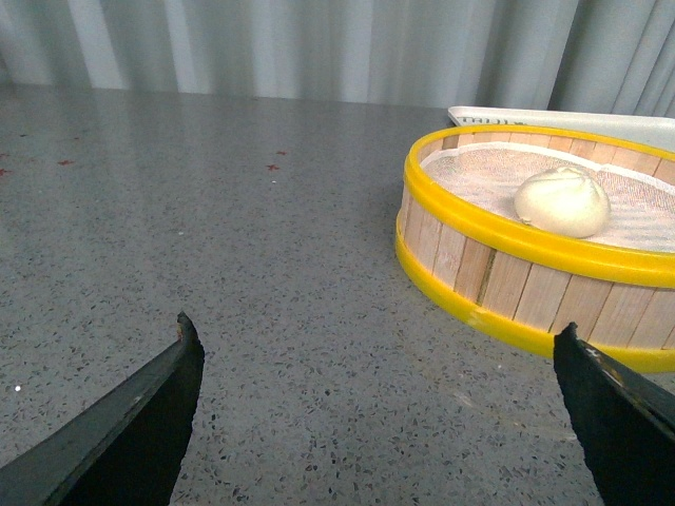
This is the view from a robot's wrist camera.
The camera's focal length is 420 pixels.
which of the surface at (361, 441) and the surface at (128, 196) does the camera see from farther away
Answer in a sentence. Between the surface at (361, 441) and the surface at (128, 196), the more distant from the lens is the surface at (128, 196).
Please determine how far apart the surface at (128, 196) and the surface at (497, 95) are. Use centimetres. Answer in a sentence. The distance of the surface at (128, 196) from the surface at (497, 95) is about 63.1 cm.
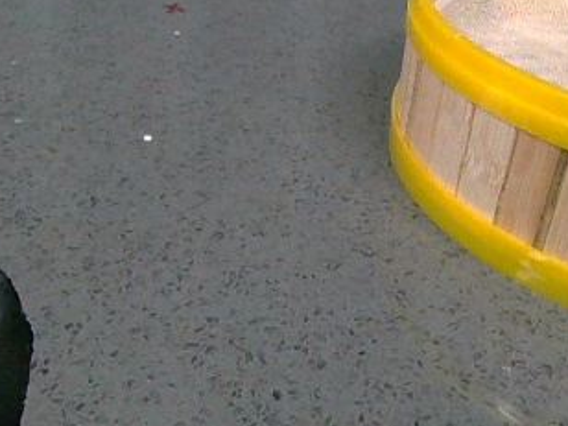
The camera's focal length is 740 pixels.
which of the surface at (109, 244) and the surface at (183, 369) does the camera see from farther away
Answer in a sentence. Between the surface at (109, 244) and the surface at (183, 369), the more distant from the lens is the surface at (109, 244).
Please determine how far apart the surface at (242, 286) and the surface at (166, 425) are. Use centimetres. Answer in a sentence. The distance of the surface at (242, 286) from the surface at (166, 425) is about 5.7 cm.
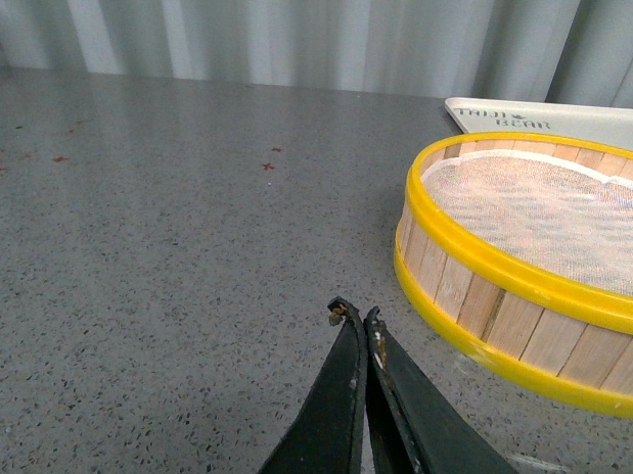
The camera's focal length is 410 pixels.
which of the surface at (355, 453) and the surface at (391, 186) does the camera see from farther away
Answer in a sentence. Between the surface at (355, 453) and the surface at (391, 186), the more distant from the lens is the surface at (391, 186).
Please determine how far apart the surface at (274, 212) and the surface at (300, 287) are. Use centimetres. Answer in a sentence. The distance of the surface at (274, 212) from the surface at (300, 287) is about 10.0 cm.
